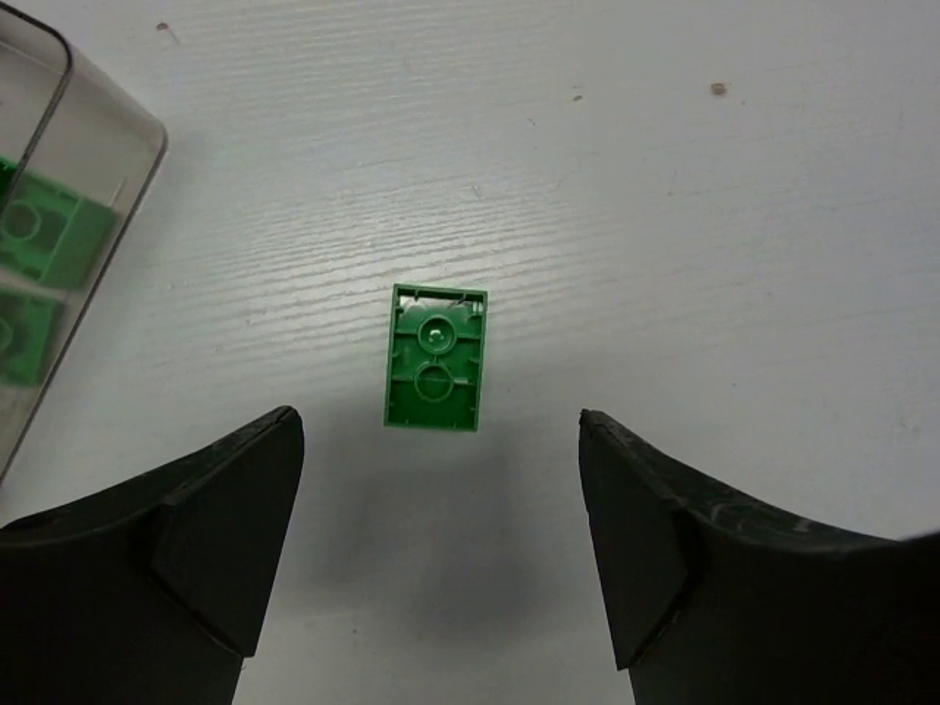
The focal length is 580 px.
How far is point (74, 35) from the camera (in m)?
0.20
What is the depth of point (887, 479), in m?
0.23
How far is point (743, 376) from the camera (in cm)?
22.4
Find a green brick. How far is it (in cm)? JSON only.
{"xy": [27, 316], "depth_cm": 18.4}
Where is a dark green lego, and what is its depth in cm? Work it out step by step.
Location: (438, 323)
Opposite edges: (430, 428), (440, 287)
Span in pixels = √((440 − 430)² + (428 − 287)²) = 141 px
True span ≈ 4.7 cm
Depth = focal length × true span ÷ span in pixels = 580 × 4.7 ÷ 141 = 19.3 cm
